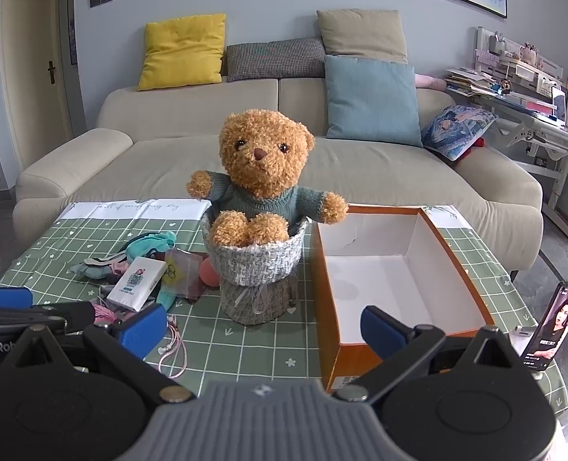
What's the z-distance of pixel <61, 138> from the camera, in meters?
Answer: 2.35 m
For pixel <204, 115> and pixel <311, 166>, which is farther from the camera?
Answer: Pixel <204, 115>
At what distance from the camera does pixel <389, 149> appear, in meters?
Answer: 1.12 m
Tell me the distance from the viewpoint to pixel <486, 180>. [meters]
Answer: 0.93 m
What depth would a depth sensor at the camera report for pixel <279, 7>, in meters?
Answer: 1.23 m
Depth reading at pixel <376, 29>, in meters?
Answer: 1.20 m
